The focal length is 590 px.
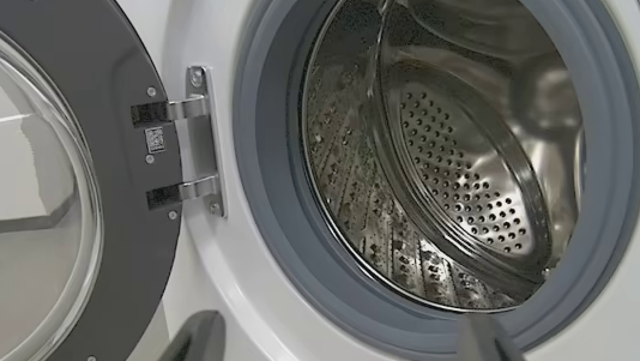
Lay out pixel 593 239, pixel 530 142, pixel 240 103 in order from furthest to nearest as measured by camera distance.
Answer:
pixel 530 142, pixel 240 103, pixel 593 239

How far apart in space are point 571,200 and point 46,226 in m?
0.578

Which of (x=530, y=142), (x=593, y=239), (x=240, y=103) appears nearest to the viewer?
(x=593, y=239)

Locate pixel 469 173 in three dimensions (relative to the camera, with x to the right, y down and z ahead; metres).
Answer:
(0.198, -0.008, 0.805)

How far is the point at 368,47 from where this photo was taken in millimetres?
825

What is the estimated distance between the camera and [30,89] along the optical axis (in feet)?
1.460

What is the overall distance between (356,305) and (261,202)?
0.129 m

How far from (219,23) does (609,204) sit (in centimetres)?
34.3

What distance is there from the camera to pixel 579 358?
1.272ft

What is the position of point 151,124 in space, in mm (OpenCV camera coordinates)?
(-147, -47, 523)

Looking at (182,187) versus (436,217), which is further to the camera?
(436,217)

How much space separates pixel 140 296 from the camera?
1.744 feet

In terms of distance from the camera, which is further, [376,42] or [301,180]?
[376,42]

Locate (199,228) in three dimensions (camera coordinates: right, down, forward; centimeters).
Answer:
(-12.4, 4.9, 59.6)

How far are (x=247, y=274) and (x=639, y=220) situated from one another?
0.360 meters

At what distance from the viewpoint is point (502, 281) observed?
757 millimetres

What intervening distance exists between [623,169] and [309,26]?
11.52 inches

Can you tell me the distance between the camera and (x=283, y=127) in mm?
574

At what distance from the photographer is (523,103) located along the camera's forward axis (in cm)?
74.3

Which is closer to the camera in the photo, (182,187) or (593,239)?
(593,239)

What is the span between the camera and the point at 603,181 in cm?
35.2

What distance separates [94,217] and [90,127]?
7.3 centimetres

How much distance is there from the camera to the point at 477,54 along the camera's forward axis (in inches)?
30.26
